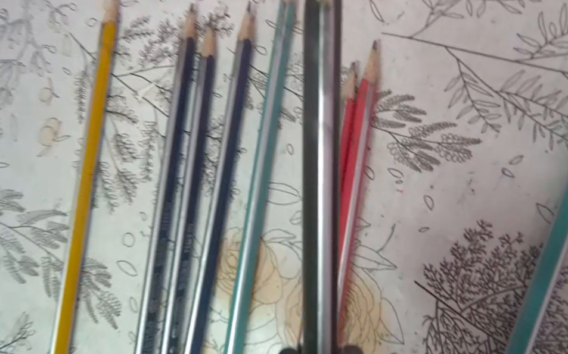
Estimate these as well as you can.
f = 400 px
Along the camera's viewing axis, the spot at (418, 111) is 15.4 cm out.
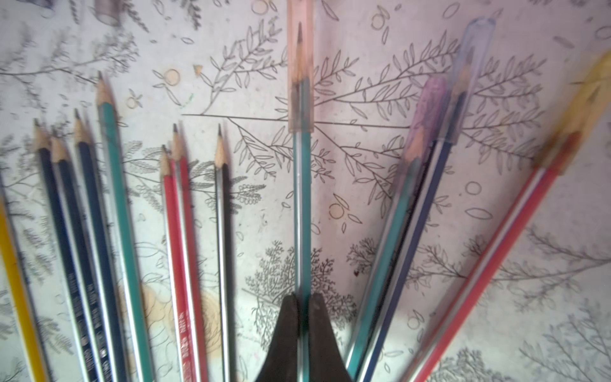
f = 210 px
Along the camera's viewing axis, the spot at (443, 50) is 9.5 cm out.
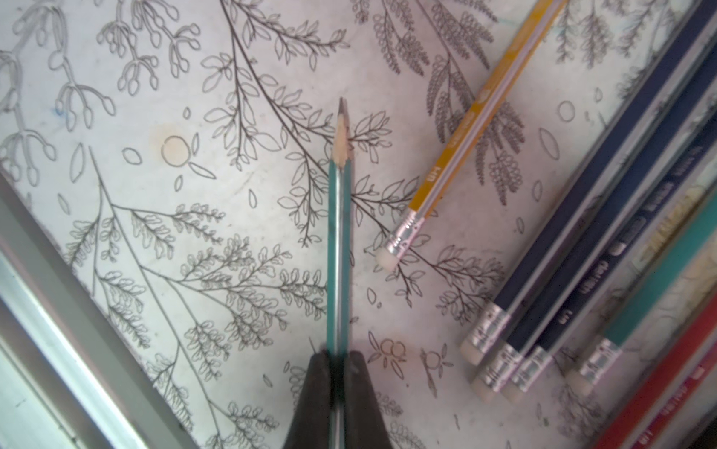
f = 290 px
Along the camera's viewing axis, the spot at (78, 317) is 8.9 cm out.
